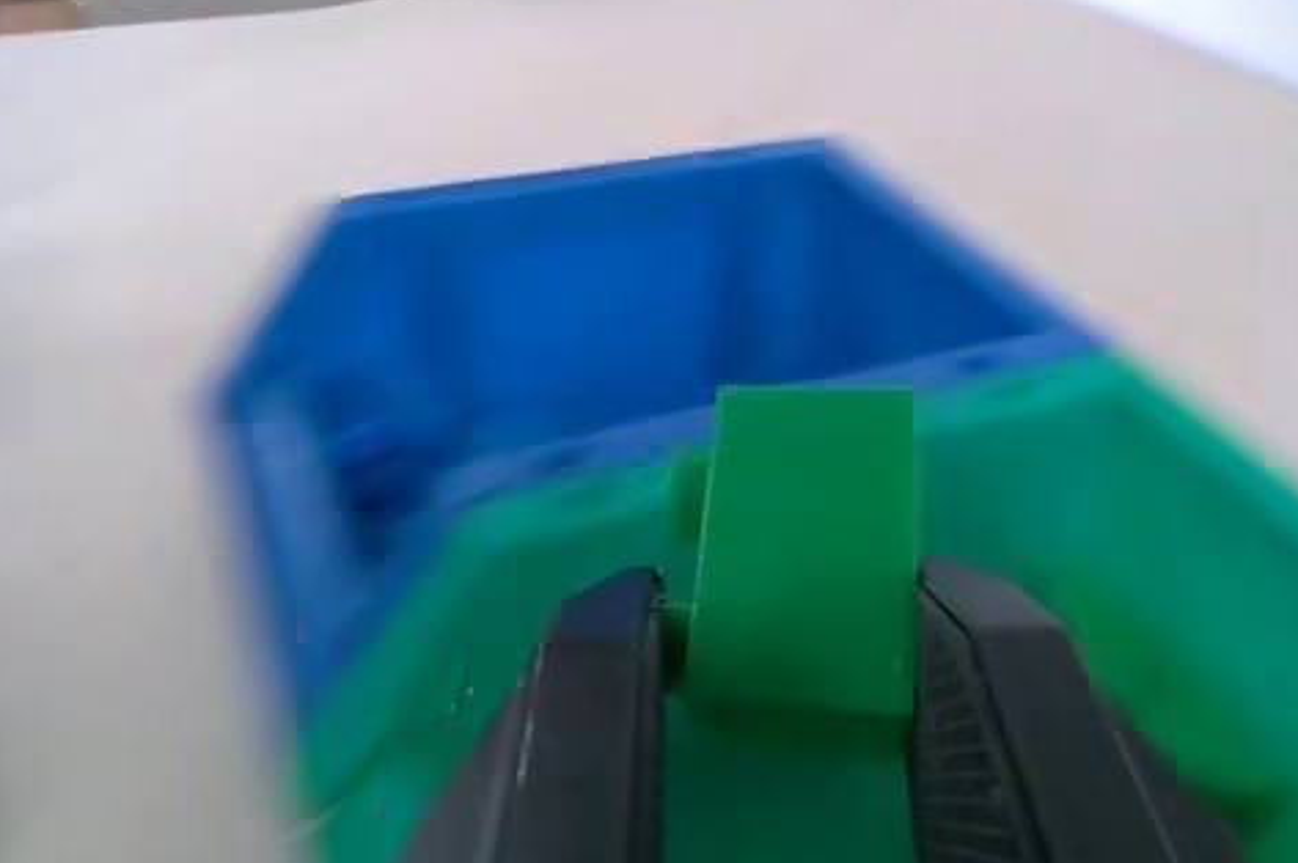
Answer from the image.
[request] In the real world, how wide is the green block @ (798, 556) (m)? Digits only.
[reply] 0.019
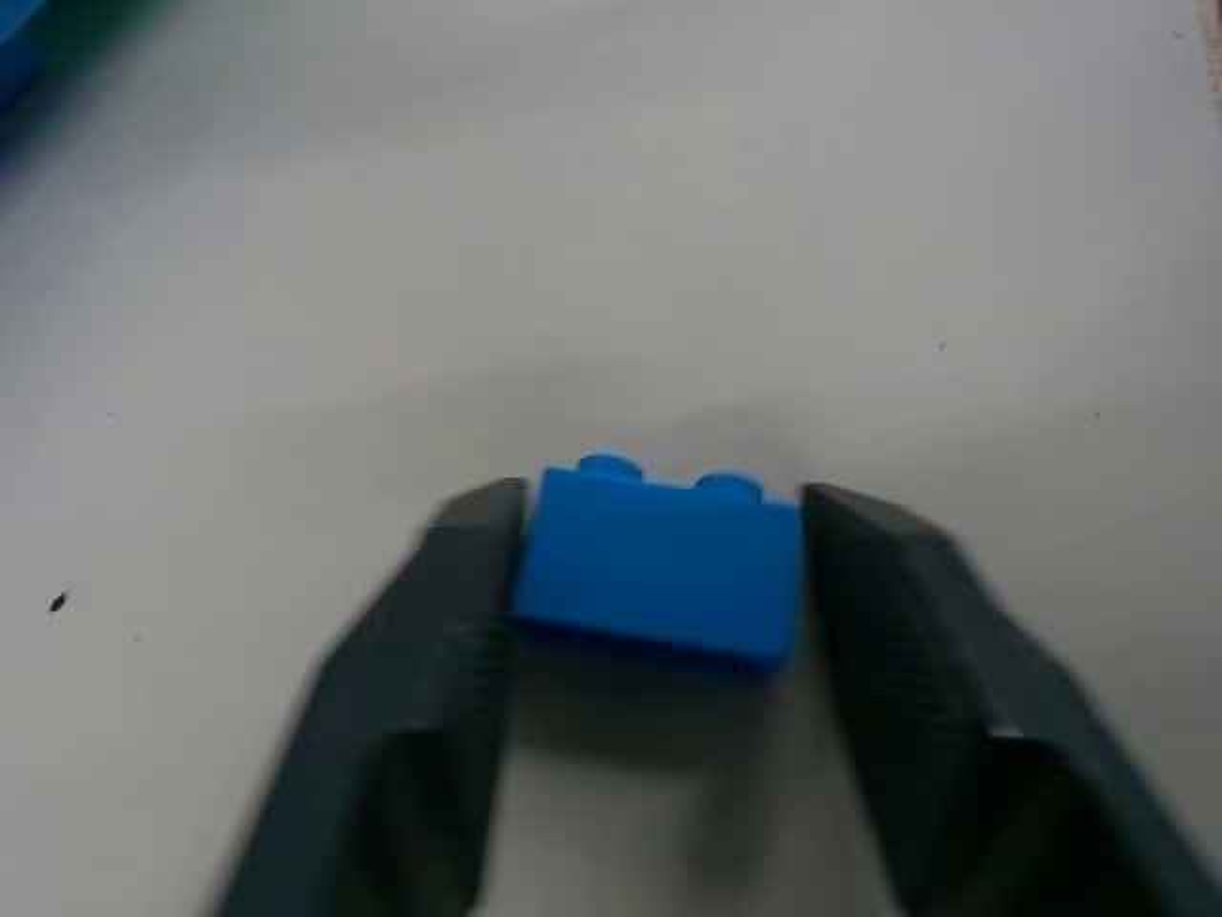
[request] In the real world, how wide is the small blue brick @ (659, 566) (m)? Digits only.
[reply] 0.020
